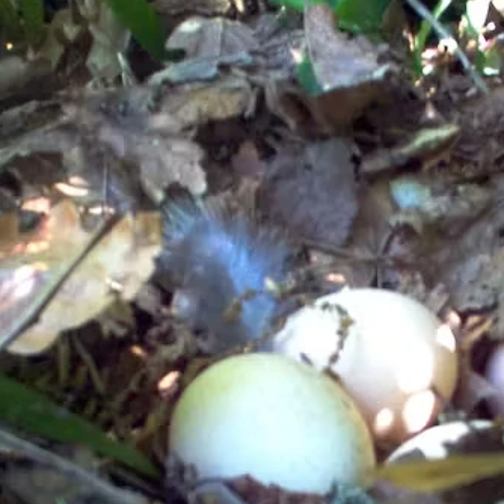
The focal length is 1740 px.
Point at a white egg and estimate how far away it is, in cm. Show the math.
Pixel: (270, 426)
Edges: (175, 408), (373, 444)
Span in pixels = sqrt((373 - 175)^2 + (444 - 408)^2) = 201 px
Physical span: about 5.4 cm
Distance = focal length * physical span / span in pixels = 1740 * 5.4 / 201 = 46.7 cm
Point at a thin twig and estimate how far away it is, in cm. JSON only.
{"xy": [47, 459], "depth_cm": 43.6}
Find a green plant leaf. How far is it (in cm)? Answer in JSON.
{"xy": [47, 418], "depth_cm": 45.2}
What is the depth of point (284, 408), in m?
0.465
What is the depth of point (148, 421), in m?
0.477
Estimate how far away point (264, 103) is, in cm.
57.4
